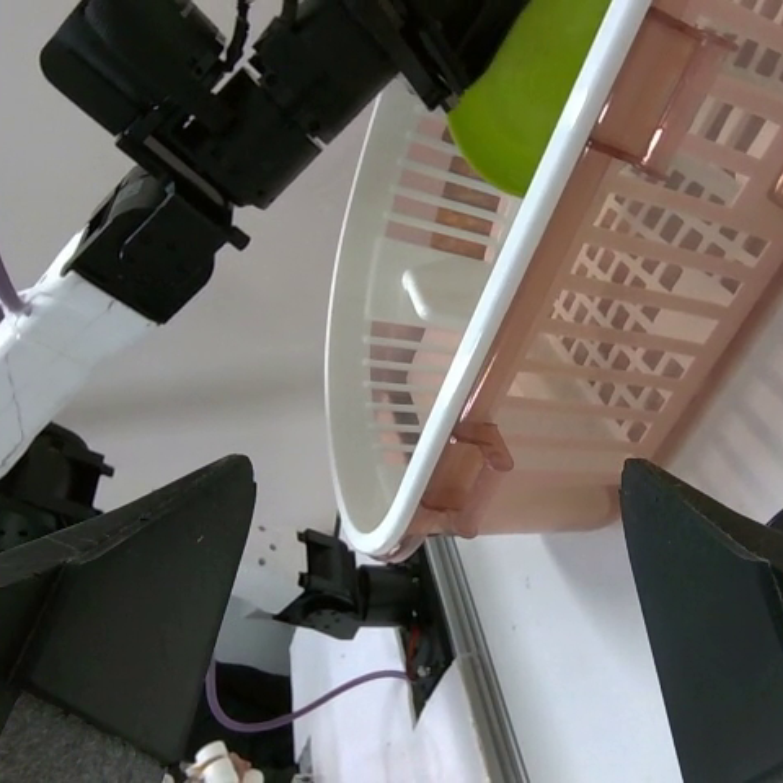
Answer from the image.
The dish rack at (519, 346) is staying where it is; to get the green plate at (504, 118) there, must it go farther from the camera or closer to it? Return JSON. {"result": "closer"}
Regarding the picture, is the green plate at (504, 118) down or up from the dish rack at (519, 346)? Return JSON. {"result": "up"}
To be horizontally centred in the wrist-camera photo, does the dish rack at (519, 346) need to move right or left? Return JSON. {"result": "left"}
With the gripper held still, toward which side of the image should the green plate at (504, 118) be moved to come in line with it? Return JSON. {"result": "left"}
